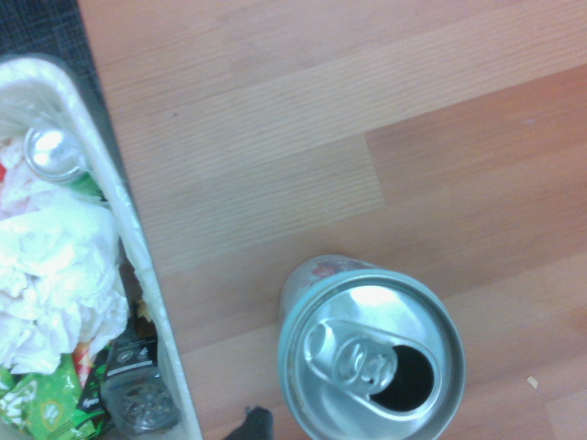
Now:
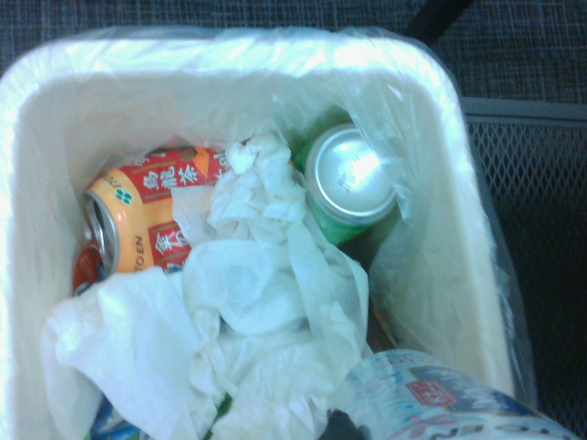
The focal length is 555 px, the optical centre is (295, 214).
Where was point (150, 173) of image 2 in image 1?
out of view
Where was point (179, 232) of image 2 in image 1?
out of view
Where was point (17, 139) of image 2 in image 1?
out of view
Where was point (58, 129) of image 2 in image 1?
out of view
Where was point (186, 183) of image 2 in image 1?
out of view
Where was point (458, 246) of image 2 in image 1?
hidden
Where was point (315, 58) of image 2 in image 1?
out of view
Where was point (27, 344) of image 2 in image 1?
out of view
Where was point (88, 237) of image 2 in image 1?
out of view
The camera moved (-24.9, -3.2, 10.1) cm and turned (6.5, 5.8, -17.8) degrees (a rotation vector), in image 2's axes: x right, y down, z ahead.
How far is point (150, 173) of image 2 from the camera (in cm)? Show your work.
Same point in image 1: out of view, so can't triangulate
Depth by eye ≈ 39.0 cm
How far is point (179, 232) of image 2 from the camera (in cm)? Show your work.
Same point in image 1: out of view, so can't triangulate
Depth by eye ≈ 39.0 cm
